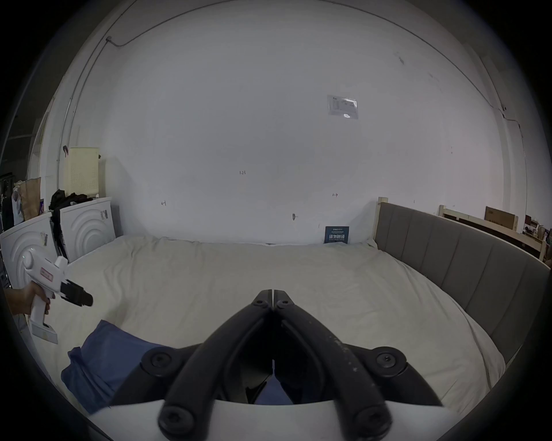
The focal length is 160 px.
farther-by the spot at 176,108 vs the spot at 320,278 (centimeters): 24.8
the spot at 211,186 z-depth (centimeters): 102.5
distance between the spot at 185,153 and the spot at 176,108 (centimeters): 40.5
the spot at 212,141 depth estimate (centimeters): 95.7
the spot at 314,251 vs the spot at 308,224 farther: spot at 308,224
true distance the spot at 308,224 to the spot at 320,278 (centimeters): 48.8
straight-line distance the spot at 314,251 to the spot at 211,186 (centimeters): 78.6
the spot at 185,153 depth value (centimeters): 97.4
